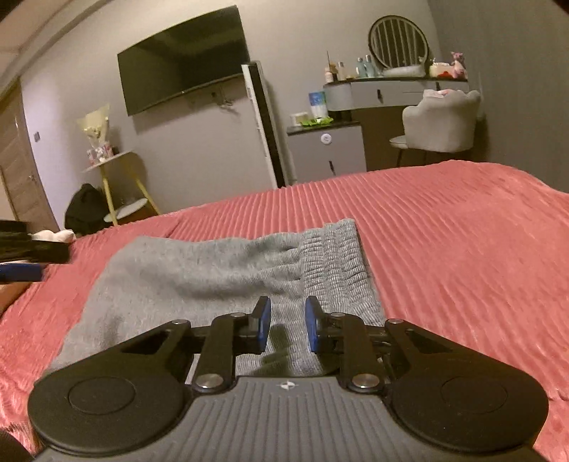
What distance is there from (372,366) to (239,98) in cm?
186.0

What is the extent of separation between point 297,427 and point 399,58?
1.89 m

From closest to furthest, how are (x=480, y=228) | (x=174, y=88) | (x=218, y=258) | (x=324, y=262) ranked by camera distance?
(x=324, y=262)
(x=218, y=258)
(x=480, y=228)
(x=174, y=88)

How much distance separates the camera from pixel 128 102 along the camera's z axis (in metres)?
1.45

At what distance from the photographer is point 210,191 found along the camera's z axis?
6.213ft

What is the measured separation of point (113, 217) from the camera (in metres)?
1.50

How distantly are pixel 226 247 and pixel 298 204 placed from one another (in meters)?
0.27

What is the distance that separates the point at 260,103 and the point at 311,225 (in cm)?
125.7

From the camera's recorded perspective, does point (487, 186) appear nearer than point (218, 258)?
No

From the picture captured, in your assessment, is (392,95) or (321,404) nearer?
(321,404)

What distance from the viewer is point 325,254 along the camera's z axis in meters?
0.19

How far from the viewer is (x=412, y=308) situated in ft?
0.73

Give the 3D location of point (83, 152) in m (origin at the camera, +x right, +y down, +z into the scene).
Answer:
(-1.744, -0.775, 1.628)

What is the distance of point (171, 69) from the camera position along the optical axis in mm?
1377

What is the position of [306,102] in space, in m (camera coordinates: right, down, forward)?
(0.104, -0.894, 1.502)

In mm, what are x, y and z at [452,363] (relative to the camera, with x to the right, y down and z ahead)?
(45, 33, 58)

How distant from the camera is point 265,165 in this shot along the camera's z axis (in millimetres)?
1801

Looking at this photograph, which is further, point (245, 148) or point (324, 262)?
point (245, 148)

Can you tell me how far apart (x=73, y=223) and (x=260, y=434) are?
2.22 m

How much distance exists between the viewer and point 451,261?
26.3cm

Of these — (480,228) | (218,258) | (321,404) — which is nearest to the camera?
(321,404)

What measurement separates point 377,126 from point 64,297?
1491 millimetres

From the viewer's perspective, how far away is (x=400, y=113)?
1.24m
